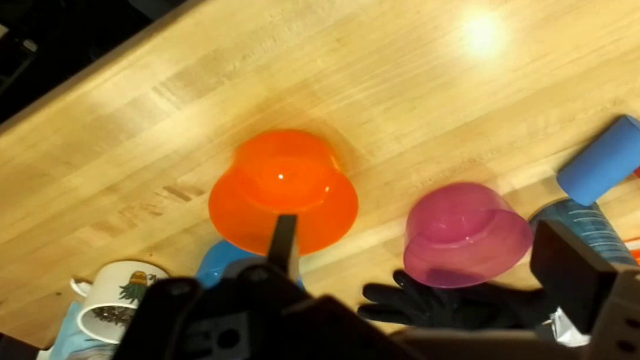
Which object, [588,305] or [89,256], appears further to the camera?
[89,256]

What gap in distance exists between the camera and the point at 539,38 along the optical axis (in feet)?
0.989

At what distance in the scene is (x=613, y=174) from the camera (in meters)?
0.346

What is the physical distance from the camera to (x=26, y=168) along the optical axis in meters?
0.364

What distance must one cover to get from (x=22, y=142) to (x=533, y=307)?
0.554 meters

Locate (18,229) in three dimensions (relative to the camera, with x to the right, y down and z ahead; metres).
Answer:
(-0.280, 0.047, 0.412)

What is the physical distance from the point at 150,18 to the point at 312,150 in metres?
1.057

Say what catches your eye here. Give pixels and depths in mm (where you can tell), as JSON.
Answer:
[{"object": "black glove", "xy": [403, 302], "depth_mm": 507}, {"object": "pink bowl", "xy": [461, 230], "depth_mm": 440}, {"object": "orange bowl", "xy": [282, 170], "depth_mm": 373}, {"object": "blue bowl", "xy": [221, 259]}, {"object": "blue cylinder", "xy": [610, 159], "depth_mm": 342}, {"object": "metal can", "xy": [584, 232]}]

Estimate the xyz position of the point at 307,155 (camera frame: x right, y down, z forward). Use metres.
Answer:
(-0.009, -0.019, 0.330)

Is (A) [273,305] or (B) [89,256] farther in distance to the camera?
(B) [89,256]

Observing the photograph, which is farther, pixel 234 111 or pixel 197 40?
pixel 234 111

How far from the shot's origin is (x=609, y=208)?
0.433m

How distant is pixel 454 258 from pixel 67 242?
38.9 cm

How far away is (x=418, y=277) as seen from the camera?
0.421 m

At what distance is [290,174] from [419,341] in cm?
29.4

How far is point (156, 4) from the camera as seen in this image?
1.225m

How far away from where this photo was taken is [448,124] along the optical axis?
35.0cm

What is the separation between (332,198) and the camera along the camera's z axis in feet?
1.246
